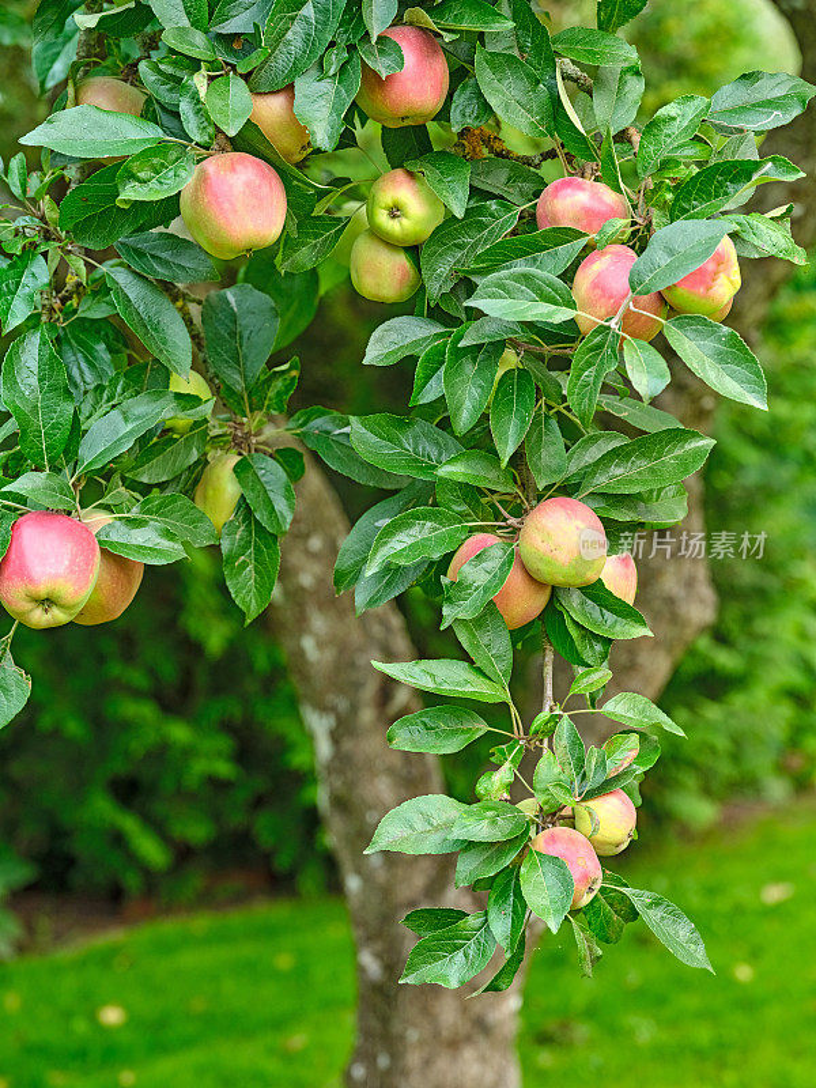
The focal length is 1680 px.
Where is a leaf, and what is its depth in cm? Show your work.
Location: (94, 133)
Edges: (22, 136), (163, 133)
Span in the image = sqrt((163 - 22)**2 + (136 - 133)**2) = 141 px
True span ~ 7.9 cm
Depth = focal length * true span / span in the image = 1680 * 7.9 / 141 = 94.1 cm
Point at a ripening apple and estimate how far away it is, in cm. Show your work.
Location: (109, 578)
Edges: (108, 622), (109, 512)
Span in the image = sqrt((109 - 108)**2 + (622 - 512)**2) = 110 px
True span ~ 6.8 cm
Depth = focal length * true span / span in the image = 1680 * 6.8 / 110 = 103.9 cm
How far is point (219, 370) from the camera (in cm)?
114.3
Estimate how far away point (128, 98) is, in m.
1.073
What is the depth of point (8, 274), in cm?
101.5
